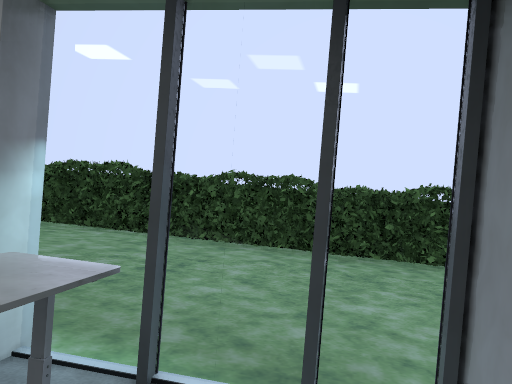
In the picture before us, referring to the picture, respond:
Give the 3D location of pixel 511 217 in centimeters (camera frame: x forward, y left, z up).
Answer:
(190.8, -109.6, -10.9)

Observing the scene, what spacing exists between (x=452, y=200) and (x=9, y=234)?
2849mm

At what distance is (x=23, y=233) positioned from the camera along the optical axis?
123.75 inches

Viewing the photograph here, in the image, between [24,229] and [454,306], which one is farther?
[24,229]

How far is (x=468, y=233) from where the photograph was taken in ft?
7.940

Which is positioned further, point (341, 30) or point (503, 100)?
point (341, 30)

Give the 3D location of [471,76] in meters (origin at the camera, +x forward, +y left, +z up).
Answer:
(2.418, -1.172, 0.628)

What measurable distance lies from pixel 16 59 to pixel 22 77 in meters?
0.122

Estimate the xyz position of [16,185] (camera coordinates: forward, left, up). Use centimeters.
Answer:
(304.0, 163.8, 4.4)

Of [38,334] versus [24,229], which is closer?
[38,334]

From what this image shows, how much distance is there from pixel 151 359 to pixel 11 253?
119.6 centimetres

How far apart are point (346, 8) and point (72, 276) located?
81.51 inches

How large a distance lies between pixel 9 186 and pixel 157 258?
1.133 metres

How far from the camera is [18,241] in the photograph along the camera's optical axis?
3.102 m

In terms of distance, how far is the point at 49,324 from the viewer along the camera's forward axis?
1972 millimetres

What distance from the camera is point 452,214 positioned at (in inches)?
100.24

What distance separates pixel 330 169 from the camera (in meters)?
2.581

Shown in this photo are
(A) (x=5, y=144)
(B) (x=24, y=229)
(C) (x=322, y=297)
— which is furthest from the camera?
(B) (x=24, y=229)

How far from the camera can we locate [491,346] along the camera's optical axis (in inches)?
79.58

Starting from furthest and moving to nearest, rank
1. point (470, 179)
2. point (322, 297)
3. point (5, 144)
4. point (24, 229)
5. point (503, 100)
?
point (24, 229) > point (5, 144) > point (322, 297) > point (470, 179) > point (503, 100)

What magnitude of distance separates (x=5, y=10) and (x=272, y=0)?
1.695 metres

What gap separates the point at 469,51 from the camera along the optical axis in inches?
97.79

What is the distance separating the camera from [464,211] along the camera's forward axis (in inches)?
95.46
